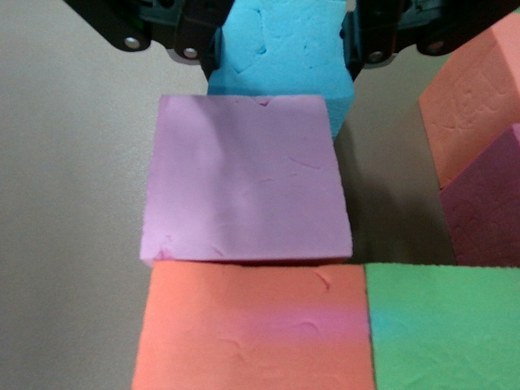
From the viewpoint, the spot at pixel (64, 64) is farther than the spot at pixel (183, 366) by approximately 11.9cm.
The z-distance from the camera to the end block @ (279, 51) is 12.0cm.
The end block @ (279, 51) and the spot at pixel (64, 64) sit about 14.8cm from each other.
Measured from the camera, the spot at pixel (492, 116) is 13.3cm away.
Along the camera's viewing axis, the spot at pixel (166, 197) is 8.5cm out.
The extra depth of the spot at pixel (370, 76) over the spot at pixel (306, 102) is 9.6cm.
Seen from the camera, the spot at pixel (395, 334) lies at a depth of 7.8cm.
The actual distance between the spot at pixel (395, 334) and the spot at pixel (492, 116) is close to 11.0cm.
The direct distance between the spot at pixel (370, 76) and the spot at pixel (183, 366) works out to 19.1cm.
